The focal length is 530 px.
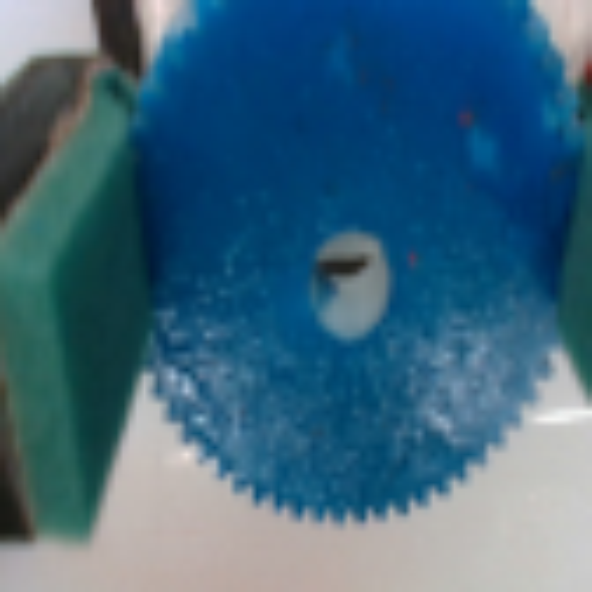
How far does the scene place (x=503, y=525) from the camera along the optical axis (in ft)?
1.214

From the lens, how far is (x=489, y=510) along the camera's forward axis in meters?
0.369

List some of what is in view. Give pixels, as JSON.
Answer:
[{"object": "blue gear", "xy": [334, 391]}]

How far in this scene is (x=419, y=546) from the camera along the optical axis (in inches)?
14.70

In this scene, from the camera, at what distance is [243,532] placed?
1.271ft

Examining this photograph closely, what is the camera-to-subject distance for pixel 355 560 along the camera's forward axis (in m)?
0.379

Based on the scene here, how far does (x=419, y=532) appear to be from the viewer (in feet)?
1.227

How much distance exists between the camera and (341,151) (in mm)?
91
